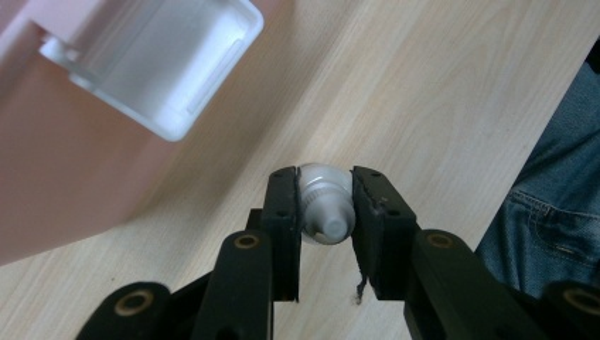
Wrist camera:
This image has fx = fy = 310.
If you measured from the camera, would the point at x=592, y=230 or the point at x=348, y=162 be closer?
The point at x=348, y=162.
What's the distance to the point at x=72, y=313 from the camera position? No need to be exact.
18 cm.
the depth at the point at x=280, y=146? No need to be exact.
19 cm.
Estimate the true distance between the point at x=592, y=230 and the point at x=160, y=278. No need to be exact.
30 cm.
What's the depth to the point at x=160, y=278? No need to be exact.
19 cm.
What depth would a depth sensor at the camera report for the point at x=401, y=286? No need to be exact.
7 cm.
Work out how far the point at x=30, y=240 is from the camera's viewpoint. No need to be exact.
11 cm.
What distance is there between the point at x=401, y=286 and the point at x=280, y=146? No need to be exact.
13 cm.
